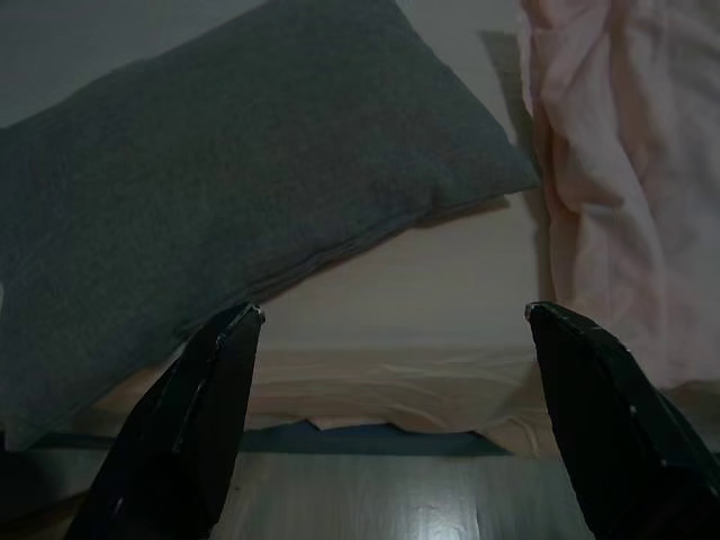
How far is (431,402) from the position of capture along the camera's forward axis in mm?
415

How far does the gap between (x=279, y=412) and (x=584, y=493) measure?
44.2 centimetres

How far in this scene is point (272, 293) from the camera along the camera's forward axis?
0.374m

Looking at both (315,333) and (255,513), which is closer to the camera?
(315,333)

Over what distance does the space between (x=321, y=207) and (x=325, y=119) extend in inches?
2.58

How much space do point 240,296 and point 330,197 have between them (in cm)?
9.7

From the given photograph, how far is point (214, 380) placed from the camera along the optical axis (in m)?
0.079

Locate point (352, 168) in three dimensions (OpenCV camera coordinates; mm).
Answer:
(-7, -72, 328)

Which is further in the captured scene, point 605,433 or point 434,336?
point 434,336

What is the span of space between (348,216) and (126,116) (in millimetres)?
185

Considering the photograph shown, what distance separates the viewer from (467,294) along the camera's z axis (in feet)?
1.224

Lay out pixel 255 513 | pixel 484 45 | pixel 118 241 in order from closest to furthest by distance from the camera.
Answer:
pixel 118 241 < pixel 484 45 < pixel 255 513

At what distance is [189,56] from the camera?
0.367 meters

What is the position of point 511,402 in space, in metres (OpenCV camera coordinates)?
(0.136, 0.123, 0.412)

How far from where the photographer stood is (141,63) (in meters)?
0.381

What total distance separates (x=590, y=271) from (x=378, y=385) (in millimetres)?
190

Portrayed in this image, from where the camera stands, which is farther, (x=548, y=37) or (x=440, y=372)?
(x=548, y=37)

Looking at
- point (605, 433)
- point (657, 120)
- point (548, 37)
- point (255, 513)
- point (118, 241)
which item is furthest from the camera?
point (255, 513)

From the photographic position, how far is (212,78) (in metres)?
0.349

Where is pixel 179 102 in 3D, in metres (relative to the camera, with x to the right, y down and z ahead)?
(-0.138, -0.124, 0.340)

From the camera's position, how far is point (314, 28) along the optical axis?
0.373m

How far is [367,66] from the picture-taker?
35.0 cm

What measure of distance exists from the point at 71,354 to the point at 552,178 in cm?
39.9
